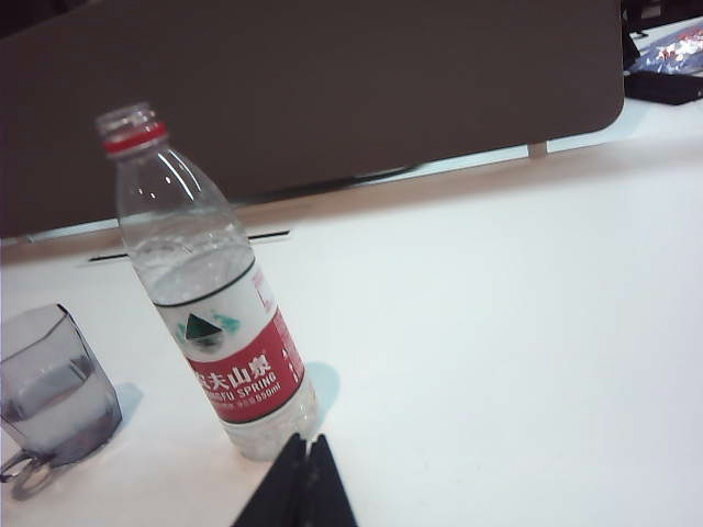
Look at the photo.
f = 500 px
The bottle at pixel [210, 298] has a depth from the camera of 26.6 centimeters.
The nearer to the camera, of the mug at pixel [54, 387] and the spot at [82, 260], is the mug at pixel [54, 387].
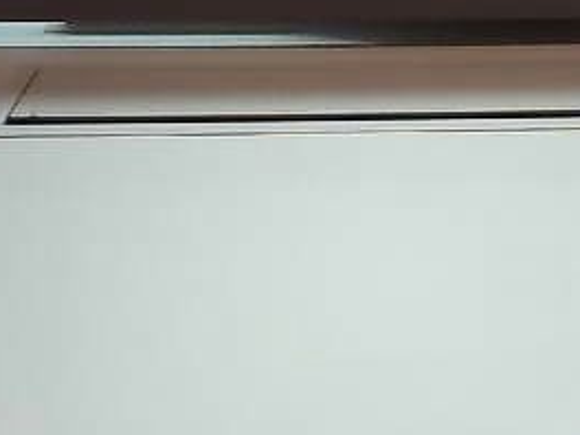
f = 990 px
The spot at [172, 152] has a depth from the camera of 56.6 centimeters.
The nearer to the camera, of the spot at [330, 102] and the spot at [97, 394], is the spot at [97, 394].
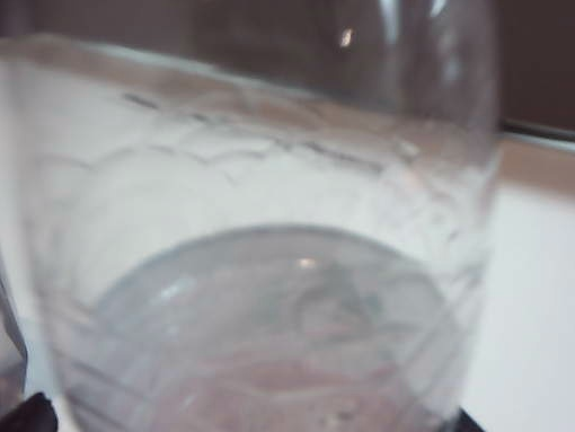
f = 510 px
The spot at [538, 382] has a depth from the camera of 23.7 centimeters.
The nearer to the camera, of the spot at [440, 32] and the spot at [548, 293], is the spot at [548, 293].
